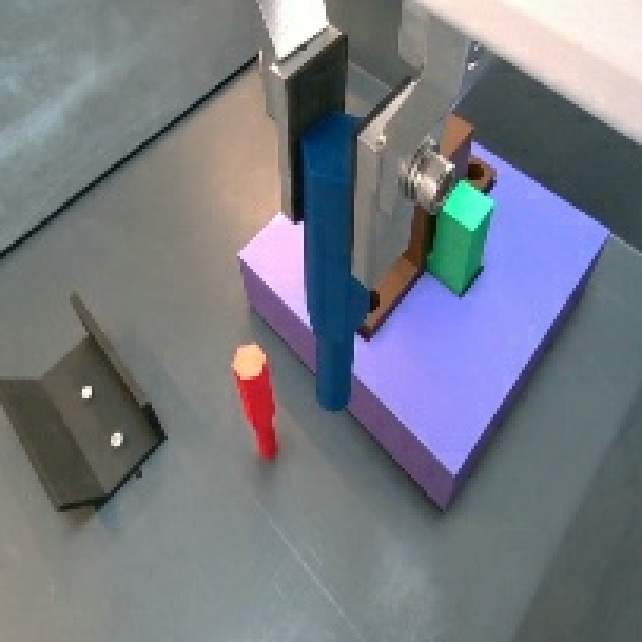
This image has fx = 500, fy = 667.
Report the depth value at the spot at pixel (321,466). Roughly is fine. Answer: 40 cm
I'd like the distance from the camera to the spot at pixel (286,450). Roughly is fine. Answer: 41 cm
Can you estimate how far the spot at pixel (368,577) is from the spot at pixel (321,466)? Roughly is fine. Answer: 7 cm
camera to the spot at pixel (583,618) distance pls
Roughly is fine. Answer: 31 cm
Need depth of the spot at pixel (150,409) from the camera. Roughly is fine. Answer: 38 cm
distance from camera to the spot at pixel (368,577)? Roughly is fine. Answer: 36 cm
